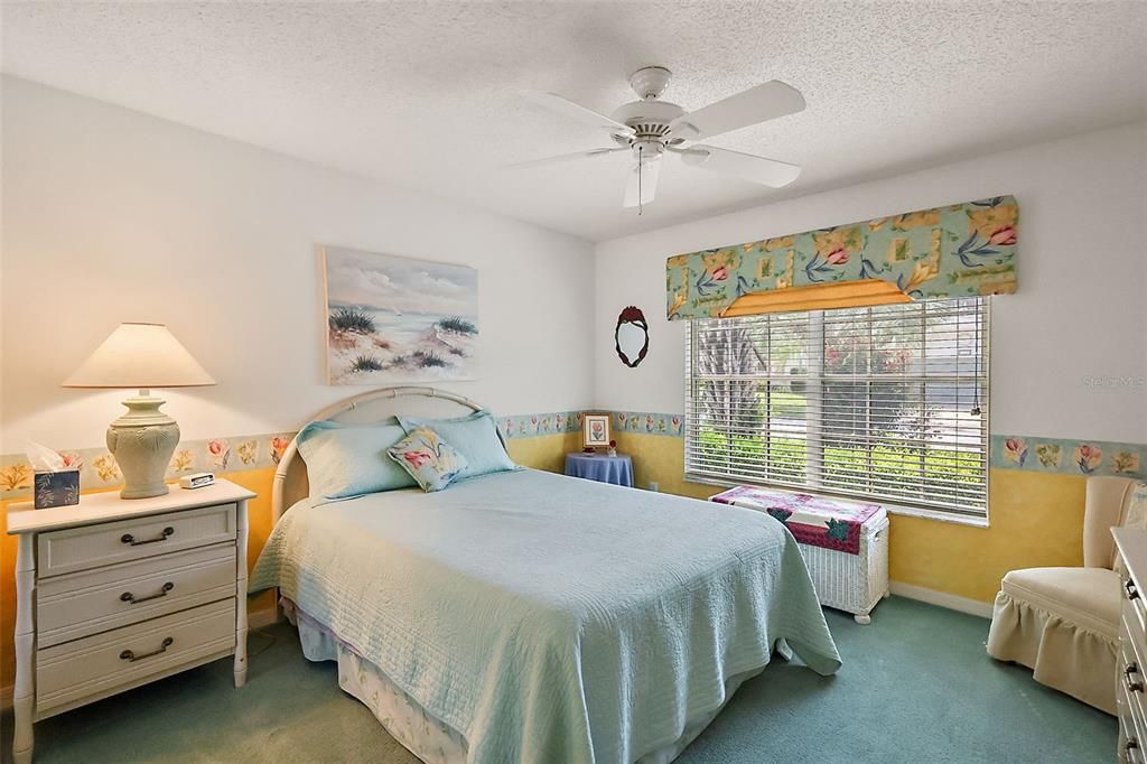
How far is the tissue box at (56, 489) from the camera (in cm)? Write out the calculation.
Edge pixels: (33, 489), (80, 489)
True span ≈ 17.8 cm
Span in pixels = 80 − 33 = 47 px
Focal length ≈ 550 px
Depth = focal length × true span / span in pixels = 550 × 17.8 / 47 = 208.3 cm
